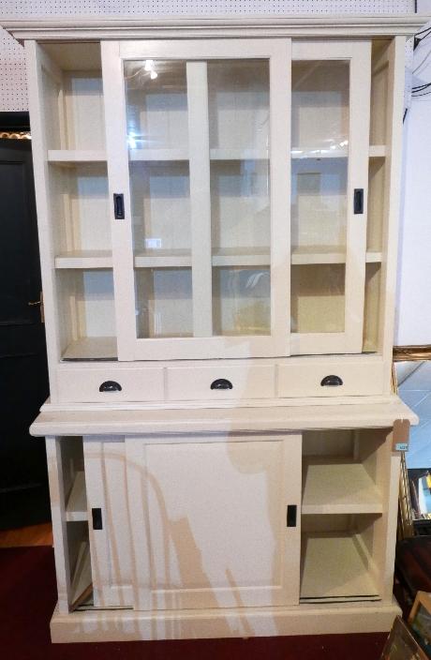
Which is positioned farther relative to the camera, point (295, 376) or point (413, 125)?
point (413, 125)

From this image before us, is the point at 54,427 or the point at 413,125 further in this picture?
the point at 413,125

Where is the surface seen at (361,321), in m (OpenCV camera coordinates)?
(0.54, -0.03, 2.01)

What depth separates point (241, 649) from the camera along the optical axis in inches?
79.7

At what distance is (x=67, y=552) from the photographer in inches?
81.0

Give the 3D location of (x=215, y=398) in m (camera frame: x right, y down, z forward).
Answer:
(0.00, 0.26, 2.02)

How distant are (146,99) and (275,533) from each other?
1.67m

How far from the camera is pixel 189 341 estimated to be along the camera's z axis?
2004mm

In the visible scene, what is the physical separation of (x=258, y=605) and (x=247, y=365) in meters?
0.94

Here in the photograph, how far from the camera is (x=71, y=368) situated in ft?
6.53

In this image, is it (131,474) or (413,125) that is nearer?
(131,474)

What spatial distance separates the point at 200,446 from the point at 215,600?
63 centimetres

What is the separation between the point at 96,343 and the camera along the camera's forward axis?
220 cm

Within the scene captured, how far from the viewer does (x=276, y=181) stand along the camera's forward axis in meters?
1.90

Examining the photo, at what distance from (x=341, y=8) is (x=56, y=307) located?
5.67 ft

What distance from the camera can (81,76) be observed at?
2.11m

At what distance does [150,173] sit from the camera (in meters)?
1.98

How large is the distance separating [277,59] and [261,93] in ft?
0.42

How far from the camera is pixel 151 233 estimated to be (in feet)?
6.73

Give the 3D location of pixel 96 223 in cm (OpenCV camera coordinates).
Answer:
(-49, -44, 223)

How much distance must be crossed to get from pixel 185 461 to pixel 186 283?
664mm
